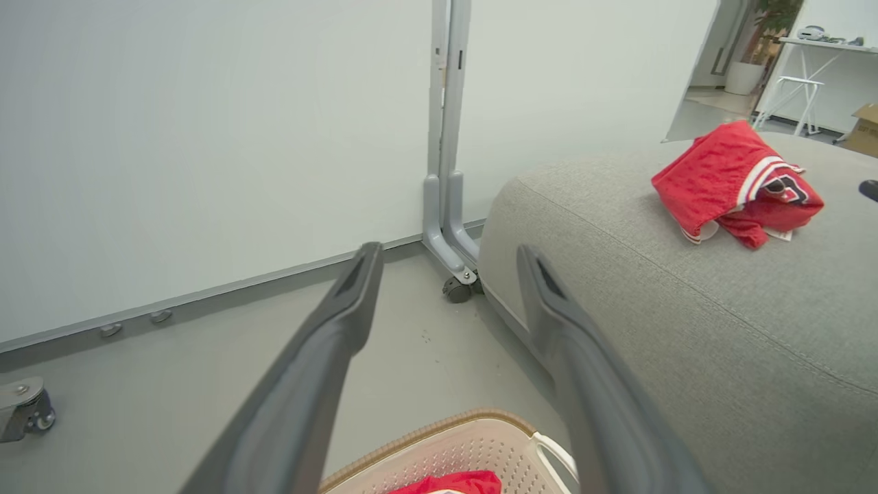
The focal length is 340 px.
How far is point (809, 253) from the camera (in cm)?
36.6
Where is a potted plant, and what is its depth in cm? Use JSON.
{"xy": [748, 74], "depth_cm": 397.7}
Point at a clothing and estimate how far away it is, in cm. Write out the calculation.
Location: (730, 184)
Edge pixels: (700, 137), (767, 238)
Span in pixels = √((767 - 700)² + (238 - 137)²) = 121 px
Actual span ≈ 13.9 cm
Distance from the camera = focal length · actual span / span in pixels = 340 · 13.9 / 121 = 39.1 cm
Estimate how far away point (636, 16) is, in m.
0.879
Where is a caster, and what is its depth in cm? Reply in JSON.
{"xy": [455, 290], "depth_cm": 76.2}
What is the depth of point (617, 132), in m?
1.096
